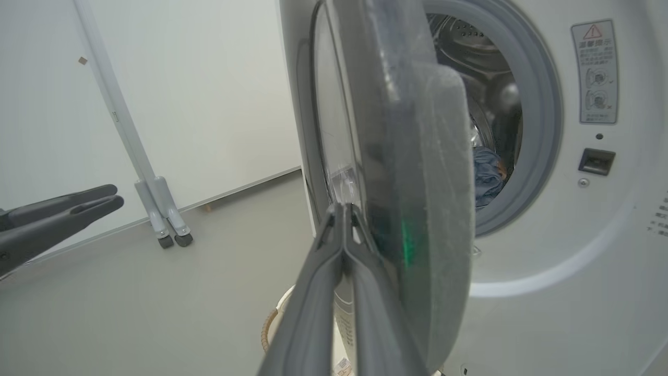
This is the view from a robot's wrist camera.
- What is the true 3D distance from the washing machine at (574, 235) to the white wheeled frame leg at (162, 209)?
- 122.0 centimetres
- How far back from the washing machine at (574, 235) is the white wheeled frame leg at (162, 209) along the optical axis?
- 78.6 centimetres
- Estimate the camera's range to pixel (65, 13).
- 70.7 centimetres
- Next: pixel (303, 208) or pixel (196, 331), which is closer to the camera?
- pixel (196, 331)
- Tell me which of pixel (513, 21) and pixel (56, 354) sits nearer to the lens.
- pixel (513, 21)
